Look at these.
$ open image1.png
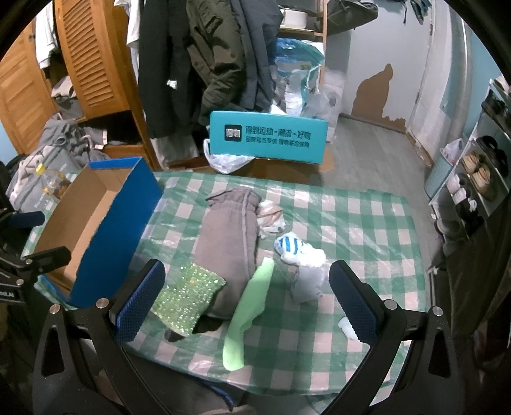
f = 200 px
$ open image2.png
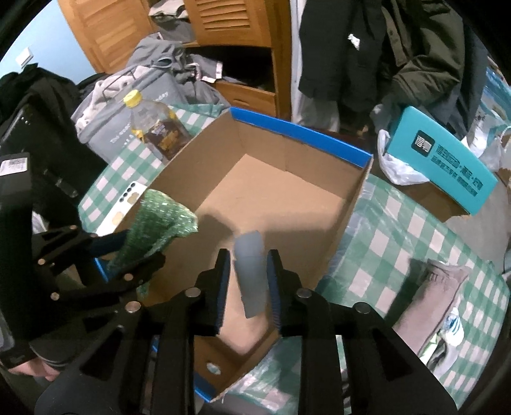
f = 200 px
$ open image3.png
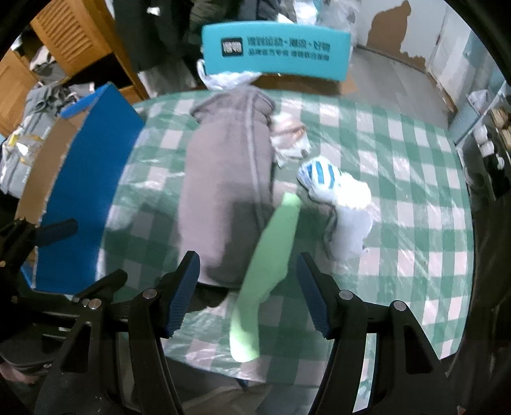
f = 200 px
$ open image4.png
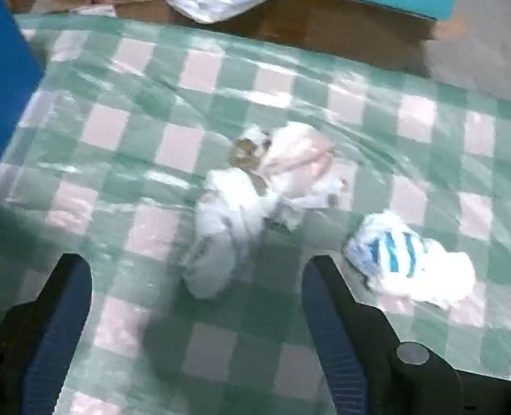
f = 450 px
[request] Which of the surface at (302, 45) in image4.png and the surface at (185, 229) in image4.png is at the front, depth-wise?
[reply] the surface at (185, 229) in image4.png
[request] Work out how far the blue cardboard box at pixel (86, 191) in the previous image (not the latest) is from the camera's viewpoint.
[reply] 19.9 centimeters
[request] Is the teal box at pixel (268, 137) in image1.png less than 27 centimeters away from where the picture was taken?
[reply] nope
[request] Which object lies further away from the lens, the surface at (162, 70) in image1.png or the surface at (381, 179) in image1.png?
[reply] the surface at (381, 179) in image1.png
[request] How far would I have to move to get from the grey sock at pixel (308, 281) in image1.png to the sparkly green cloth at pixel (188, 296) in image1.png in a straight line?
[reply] 17.6 centimeters
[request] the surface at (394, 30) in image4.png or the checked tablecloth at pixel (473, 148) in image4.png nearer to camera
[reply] the checked tablecloth at pixel (473, 148) in image4.png
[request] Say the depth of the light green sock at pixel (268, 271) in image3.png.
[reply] 17.7 centimeters
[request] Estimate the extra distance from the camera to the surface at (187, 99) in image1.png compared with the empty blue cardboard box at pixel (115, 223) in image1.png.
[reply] 27.8 centimeters
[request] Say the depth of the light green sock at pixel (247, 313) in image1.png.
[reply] 25.0 centimeters
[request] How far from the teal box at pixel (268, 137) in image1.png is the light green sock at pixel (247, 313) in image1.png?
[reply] 45.5 centimeters
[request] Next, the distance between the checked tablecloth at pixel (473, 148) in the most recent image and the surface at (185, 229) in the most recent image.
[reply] 23.8 centimeters
